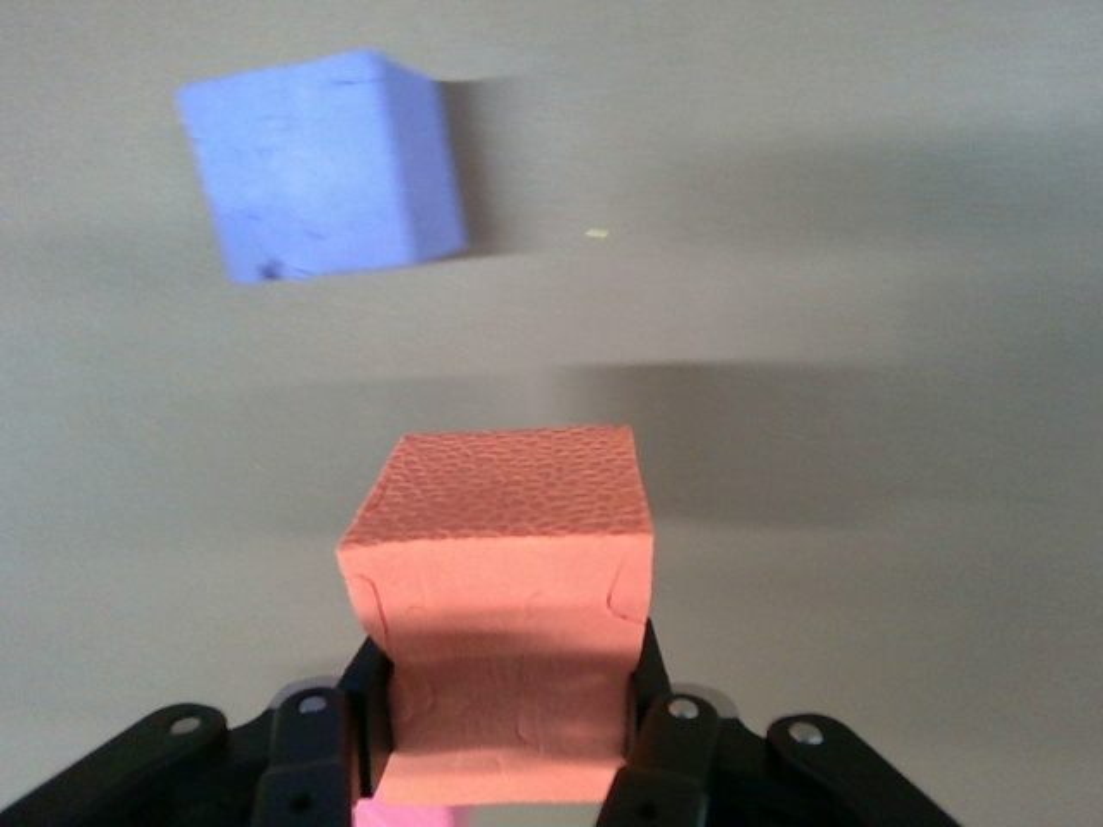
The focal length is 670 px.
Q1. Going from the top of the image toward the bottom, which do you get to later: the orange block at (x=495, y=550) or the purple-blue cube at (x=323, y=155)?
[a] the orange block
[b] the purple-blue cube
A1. [a]

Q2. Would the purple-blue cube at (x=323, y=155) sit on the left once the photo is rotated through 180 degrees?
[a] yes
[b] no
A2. [b]

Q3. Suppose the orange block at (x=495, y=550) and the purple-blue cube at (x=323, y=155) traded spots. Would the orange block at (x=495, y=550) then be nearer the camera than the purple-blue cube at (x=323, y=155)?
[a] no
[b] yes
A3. [a]

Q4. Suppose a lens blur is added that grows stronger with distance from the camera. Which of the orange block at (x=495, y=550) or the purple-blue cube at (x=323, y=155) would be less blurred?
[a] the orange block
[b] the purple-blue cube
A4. [a]

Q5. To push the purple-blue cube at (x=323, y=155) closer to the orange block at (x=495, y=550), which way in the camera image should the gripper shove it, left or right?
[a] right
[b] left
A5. [a]

